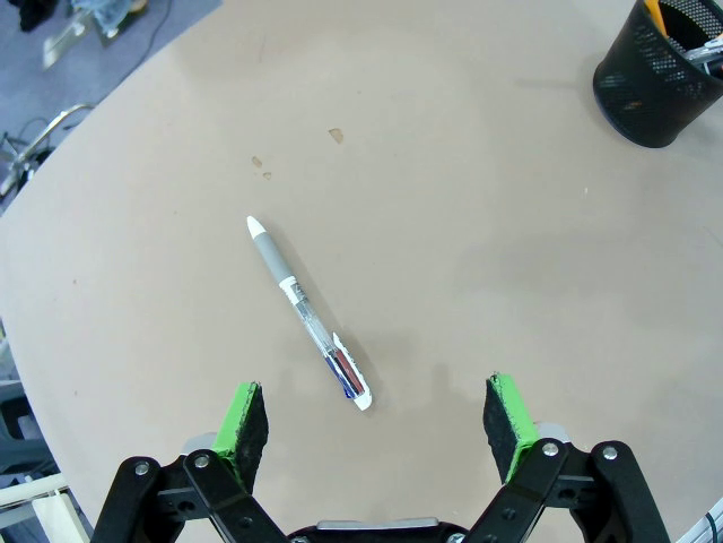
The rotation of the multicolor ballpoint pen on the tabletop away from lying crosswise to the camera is 57°.
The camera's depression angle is 79°.
